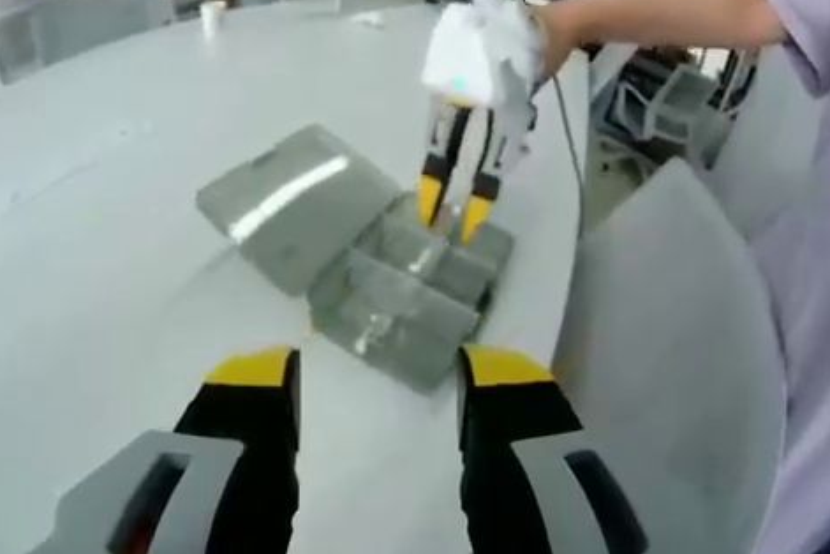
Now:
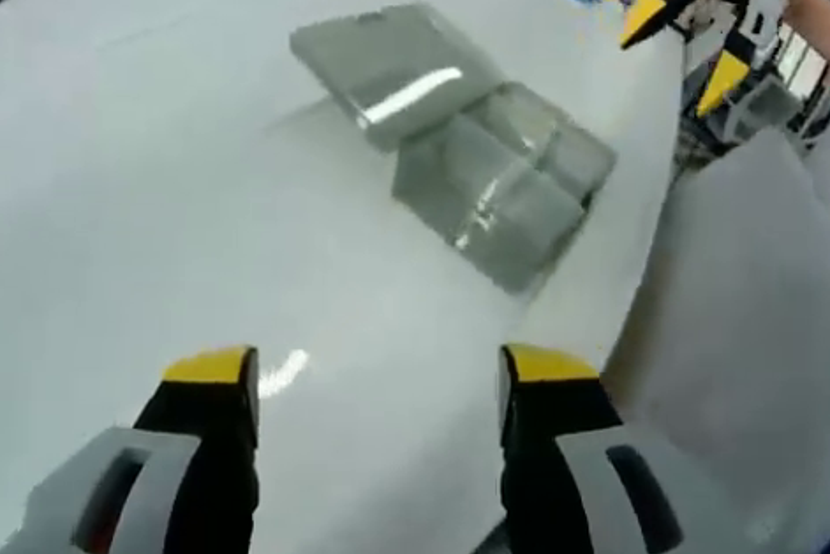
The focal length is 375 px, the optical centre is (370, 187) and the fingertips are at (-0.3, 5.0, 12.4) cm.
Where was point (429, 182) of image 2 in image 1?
[340, 314]
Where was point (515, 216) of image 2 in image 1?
[419, 332]
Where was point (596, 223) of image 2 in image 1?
[501, 311]
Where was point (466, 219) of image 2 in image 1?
[379, 341]
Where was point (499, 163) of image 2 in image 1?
[397, 289]
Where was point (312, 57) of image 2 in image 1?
[217, 215]
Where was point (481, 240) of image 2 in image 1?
[396, 356]
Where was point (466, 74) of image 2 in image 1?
[357, 200]
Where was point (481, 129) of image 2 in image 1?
[375, 260]
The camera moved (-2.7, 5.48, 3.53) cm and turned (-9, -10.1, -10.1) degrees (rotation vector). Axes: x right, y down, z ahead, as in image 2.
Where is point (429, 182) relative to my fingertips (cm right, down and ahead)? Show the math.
Match in image 1: (340, 314)
Lens distortion: too large to triangulate
Depth by eye ≈ 24.8 cm
Right of the camera = (x - centre x) * depth / focal length = (429 - 370) * 24.8 / 375 = 3.9 cm
Down from the camera = (y - centre y) * depth / focal length = (182 - 187) * 24.8 / 375 = -0.3 cm
From the fingertips = (right, down, depth) - fingertips = (3.9, -0.3, 24.8) - (-0.3, 5.0, 12.4) = (4.2, -5.3, 12.4) cm
Between the fingers? no
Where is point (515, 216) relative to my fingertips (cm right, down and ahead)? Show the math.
Match in image 1: (419, 332)
Lens distortion: too large to triangulate
Depth by eye ≈ 22.9 cm
Right of the camera ≈ 9.4 cm
Down from the camera ≈ 1.8 cm
From the fingertips = (right, down, depth) - fingertips = (9.4, 1.8, 22.9) - (-0.3, 5.0, 12.4) = (9.7, -3.2, 10.5) cm
Between the fingers? no
